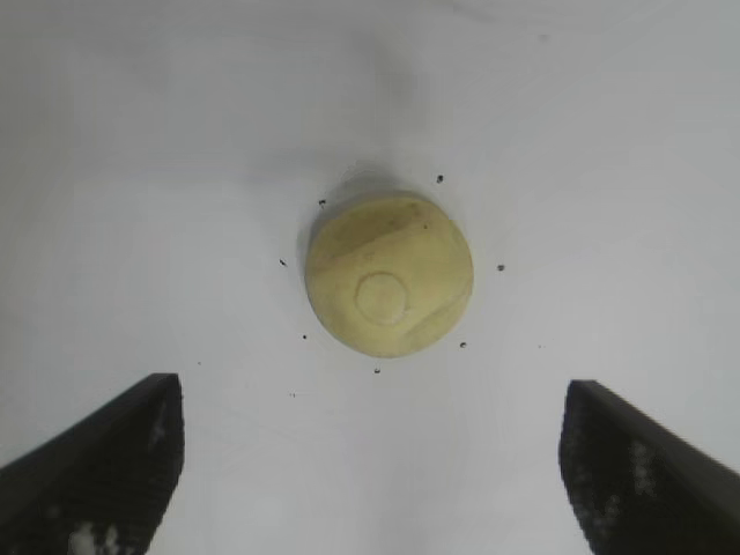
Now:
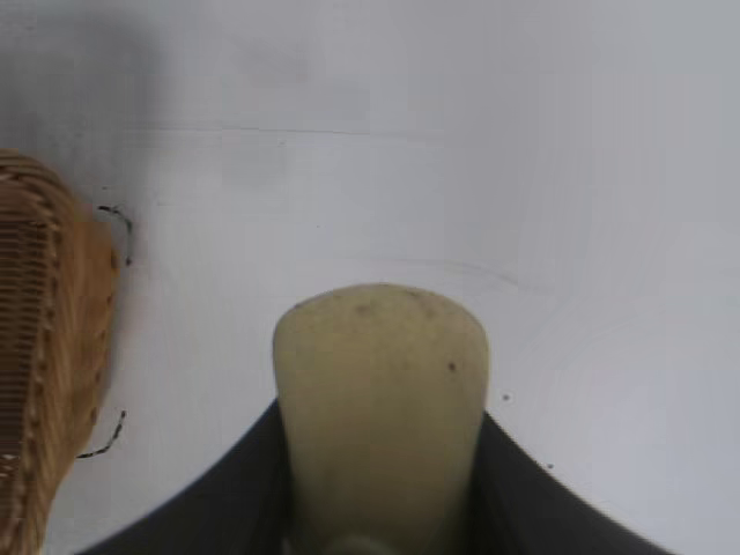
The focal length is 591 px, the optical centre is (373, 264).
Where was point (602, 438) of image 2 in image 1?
[564, 216]
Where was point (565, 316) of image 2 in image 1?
[512, 42]
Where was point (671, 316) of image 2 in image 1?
[664, 31]
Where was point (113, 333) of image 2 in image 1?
out of view
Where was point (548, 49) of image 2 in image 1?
out of view
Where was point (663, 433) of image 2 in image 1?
[646, 202]
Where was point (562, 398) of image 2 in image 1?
[508, 164]
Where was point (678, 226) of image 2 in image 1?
out of view
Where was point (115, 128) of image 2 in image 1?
out of view
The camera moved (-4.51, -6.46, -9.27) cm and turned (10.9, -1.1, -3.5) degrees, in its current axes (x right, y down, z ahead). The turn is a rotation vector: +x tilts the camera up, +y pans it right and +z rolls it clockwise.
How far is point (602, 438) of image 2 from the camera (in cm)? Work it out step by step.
In image 1: (564, 216)
Lens distortion: small
Corrected for the turn = (564, 216) rotated by (-10.9, 1.1, 3.5) degrees = (577, 341)
Disparity in y = 341 - 438 = -97 px
Pixels from centre = 341 - 264 = 77 px
Depth = (focal length · move down - pixels from centre · move ahead) / disparity = (591 · (-6.46) - 77 · (-9.27)) / (-97) = (-3817.86 - (-713.79)) / (-97) = -3104.07 / (-97) = 32.0 cm
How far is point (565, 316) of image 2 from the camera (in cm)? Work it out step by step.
In image 1: (512, 42)
Lens distortion: small
Corrected for the turn = (512, 42) rotated by (-10.9, 1.1, 3.5) degrees = (526, 171)
Disparity in y = 171 - 316 = -145 px
Pixels from centre = 171 - 264 = -93 px
Depth = (focal length · move down - pixels from centre · move ahead) / disparity = (591 · (-6.46) - (-93) · (-9.27)) / (-145) = (-3817.86 - 862.11) / (-145) = -4679.97 / (-145) = 32.3 cm
